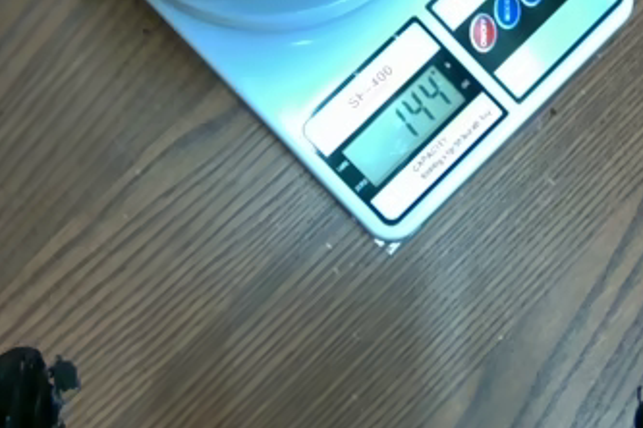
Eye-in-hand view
Is the display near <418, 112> narrow enough for a parallel gripper with a 1 cm stroke? (Y/N)
N.
answer left or right: which way must the display move to be horizontally centred in the image?
Left.
Please state how far the scale near <394, 62> has to travel left/right, up/down and forward/back, in directions relative to the camera, to get to the display near <418, 112>.
Right: 0.9 cm, down: 2.0 cm, back: 0.1 cm.
